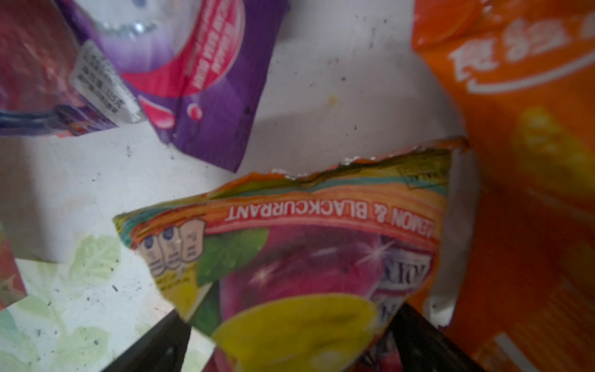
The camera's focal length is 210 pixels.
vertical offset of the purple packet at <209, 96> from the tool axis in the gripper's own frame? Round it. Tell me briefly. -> Looks like 8 cm up.
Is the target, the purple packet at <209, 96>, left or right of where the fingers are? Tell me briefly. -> left
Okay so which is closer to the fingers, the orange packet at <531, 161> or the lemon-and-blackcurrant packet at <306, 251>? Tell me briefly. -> The closer one is the lemon-and-blackcurrant packet.
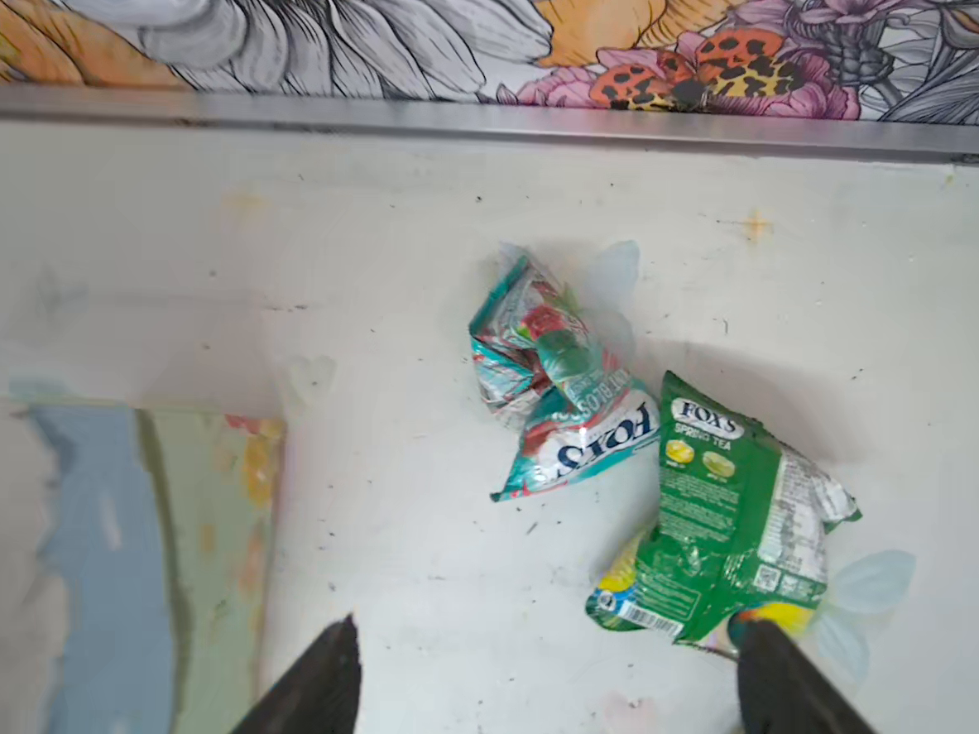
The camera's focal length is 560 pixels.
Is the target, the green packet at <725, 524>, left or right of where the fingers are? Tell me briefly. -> right
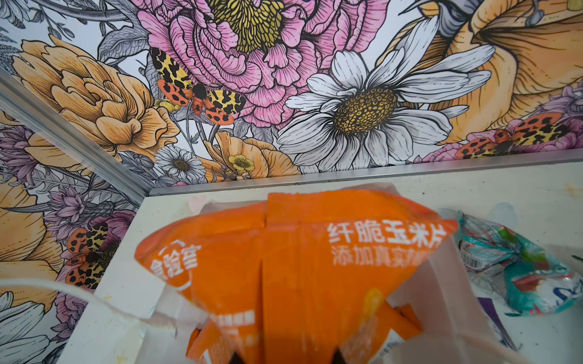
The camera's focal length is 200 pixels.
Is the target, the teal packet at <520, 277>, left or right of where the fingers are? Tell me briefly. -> right
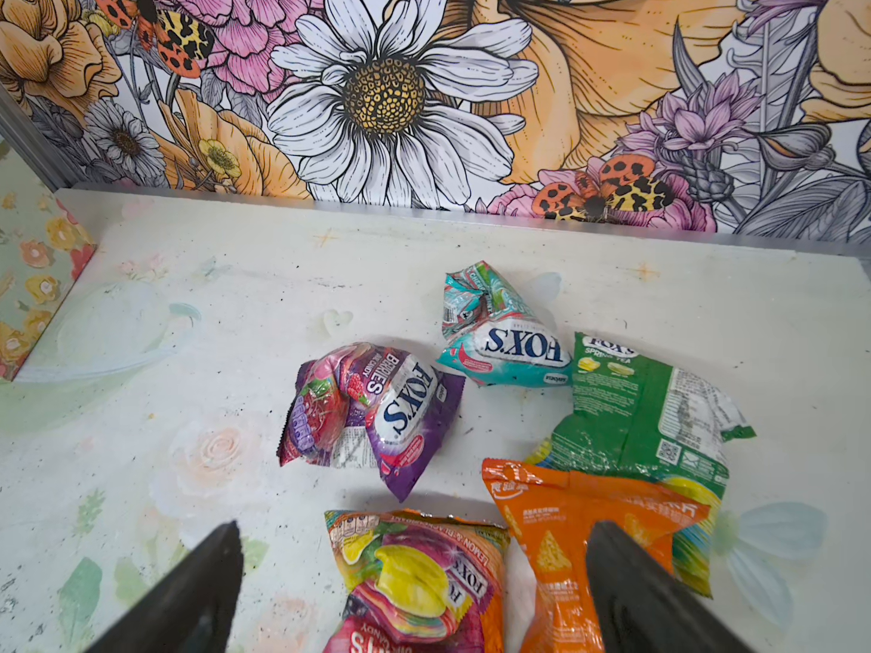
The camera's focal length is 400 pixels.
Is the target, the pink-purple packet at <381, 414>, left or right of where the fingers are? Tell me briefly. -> left
